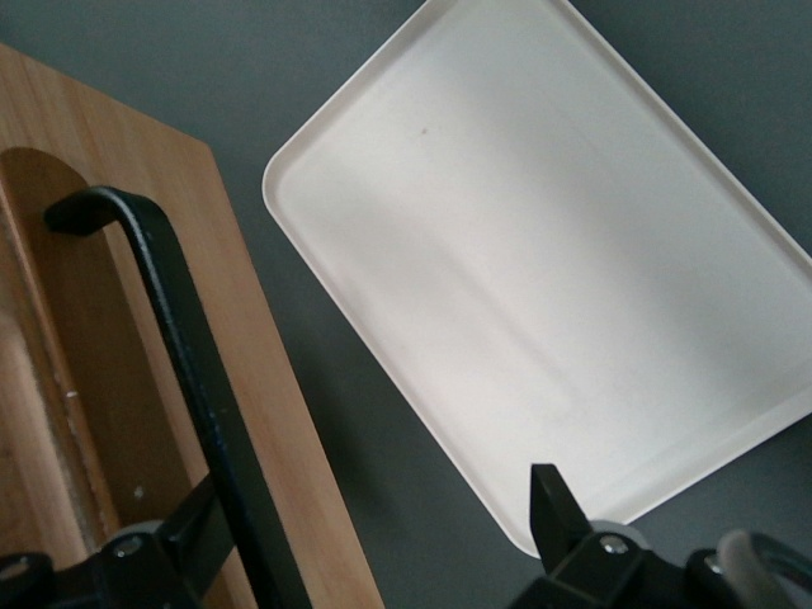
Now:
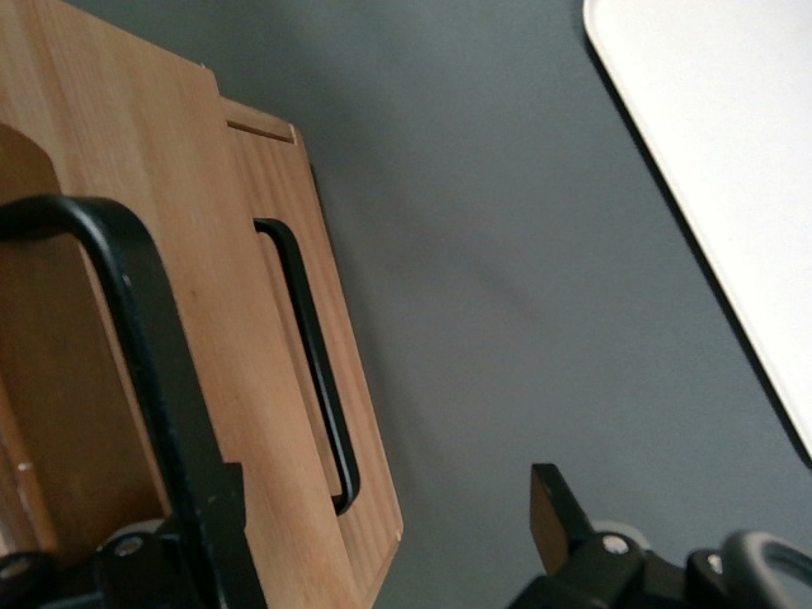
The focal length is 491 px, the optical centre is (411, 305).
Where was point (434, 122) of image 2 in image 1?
hidden
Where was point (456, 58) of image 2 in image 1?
hidden
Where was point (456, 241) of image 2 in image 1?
hidden
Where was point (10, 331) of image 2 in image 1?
moved
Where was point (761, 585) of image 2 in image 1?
on the gripper
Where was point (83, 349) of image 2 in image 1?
moved
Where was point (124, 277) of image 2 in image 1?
on the gripper
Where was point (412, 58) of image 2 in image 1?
hidden
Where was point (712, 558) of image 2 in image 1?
on the gripper
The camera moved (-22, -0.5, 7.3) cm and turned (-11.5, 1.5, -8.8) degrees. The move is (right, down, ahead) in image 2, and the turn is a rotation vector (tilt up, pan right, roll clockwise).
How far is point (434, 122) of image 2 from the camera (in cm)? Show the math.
In image 1: hidden, so can't triangulate
Depth ≈ 35.0 cm
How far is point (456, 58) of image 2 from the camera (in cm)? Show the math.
In image 1: hidden, so can't triangulate
Depth ≈ 33.8 cm
